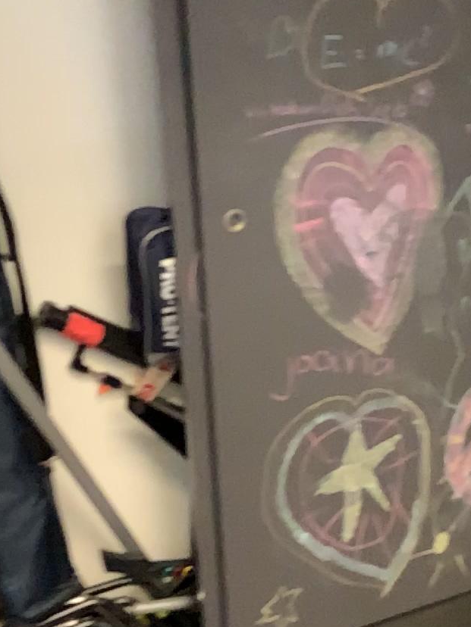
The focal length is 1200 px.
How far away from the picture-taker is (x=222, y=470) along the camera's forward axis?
8.64 ft

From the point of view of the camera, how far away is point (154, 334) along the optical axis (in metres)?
2.62

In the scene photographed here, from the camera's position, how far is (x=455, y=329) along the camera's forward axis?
2815mm

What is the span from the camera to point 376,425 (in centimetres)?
277

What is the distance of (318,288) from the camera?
262 cm

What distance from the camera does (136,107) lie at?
2.60m

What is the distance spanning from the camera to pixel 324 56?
2499 mm

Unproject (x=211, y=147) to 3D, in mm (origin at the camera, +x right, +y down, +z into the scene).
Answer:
(-48, -338, 2445)

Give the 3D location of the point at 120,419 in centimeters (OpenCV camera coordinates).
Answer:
(-27, 25, 280)

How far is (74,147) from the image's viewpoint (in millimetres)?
2625

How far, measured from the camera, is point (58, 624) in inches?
106
